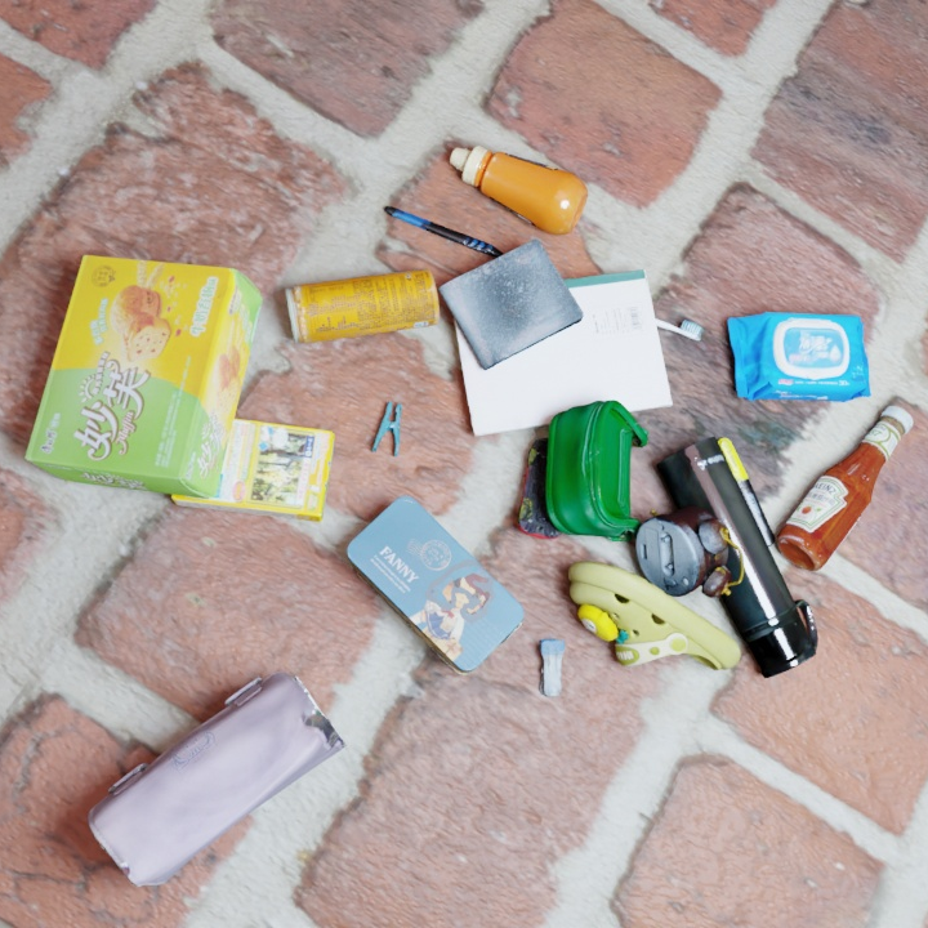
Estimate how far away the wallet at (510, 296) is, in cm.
120.1
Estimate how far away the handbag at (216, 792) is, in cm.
101.8
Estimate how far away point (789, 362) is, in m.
1.245
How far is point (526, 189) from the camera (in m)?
1.215
